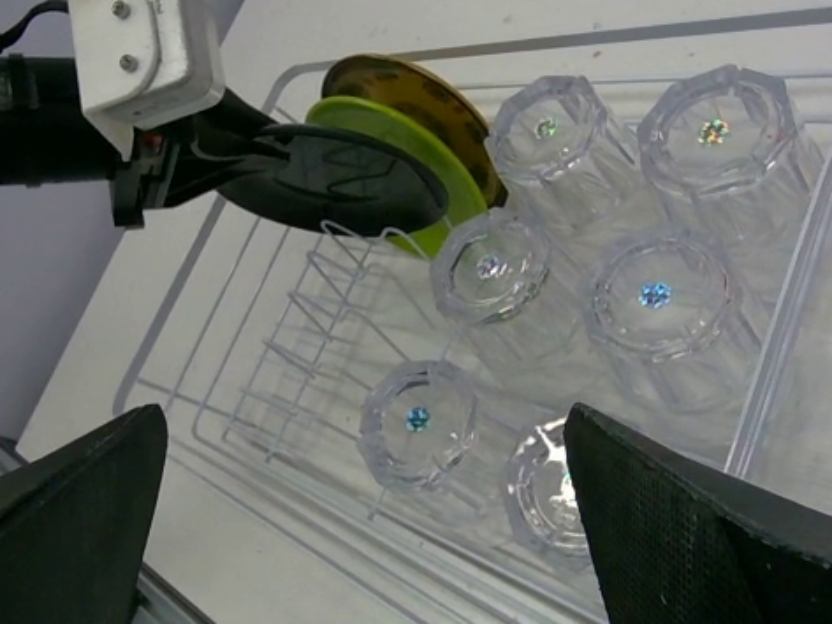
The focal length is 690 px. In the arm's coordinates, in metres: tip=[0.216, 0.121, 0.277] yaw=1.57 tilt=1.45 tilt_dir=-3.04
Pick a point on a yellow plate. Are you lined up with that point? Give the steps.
Yellow plate: pixel (347, 113)
Where the gripper would land if lowered vertically: (704, 567)
Gap right in the image: about -0.111 m
Gap up in the image: about 0.258 m
Image right, in the arm's axes = (cos(yaw), sin(yaw)) = (cos(1.57), sin(1.57)) = (0.001, 1.000)
Image up, in the arm's axes = (-sin(yaw), cos(yaw)) = (-1.000, 0.001)
Move = gap right * image right + gap up * image up = -0.111 * (0.001, 1.000) + 0.258 * (-1.000, 0.001) = (-0.258, -0.111) m
New position = tip + move = (0.216, 0.121) + (-0.258, -0.111) = (-0.042, 0.010) m
Distance to move = sqrt((-0.258)^2 + (-0.111)^2) = 0.281 m
Lined up (within 0.02 m)? 0.281 >= 0.02, so no
